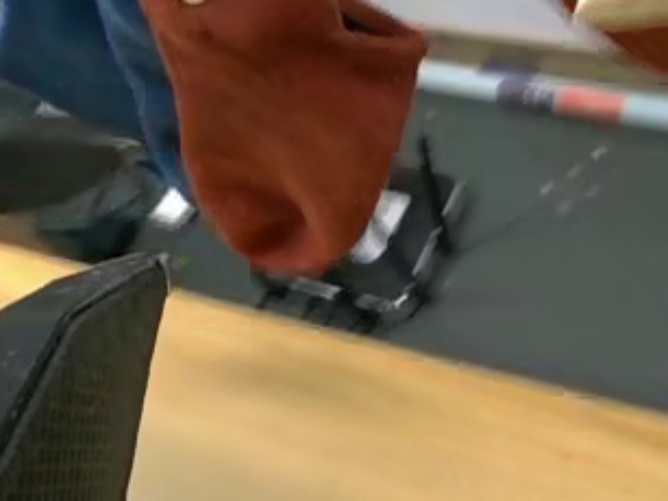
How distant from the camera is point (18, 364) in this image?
0.075 m

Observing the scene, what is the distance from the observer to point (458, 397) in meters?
0.380

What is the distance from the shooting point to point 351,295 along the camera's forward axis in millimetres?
1143

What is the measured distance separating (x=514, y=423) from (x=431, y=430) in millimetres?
37

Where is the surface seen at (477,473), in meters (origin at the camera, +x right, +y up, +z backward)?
(0.060, -0.092, -0.359)

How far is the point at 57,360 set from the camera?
2.92 inches

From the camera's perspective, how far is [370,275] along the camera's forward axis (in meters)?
1.115

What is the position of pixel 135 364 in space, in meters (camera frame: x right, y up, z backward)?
(-0.022, -0.013, -0.098)

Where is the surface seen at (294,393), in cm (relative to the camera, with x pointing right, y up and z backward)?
(-1.8, -6.7, -41.3)

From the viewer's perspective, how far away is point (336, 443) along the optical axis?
39.0 centimetres

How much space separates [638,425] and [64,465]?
309 millimetres

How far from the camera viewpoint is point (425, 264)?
113.5 centimetres

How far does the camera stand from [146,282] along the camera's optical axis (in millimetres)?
104

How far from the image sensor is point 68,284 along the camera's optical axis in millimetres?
94
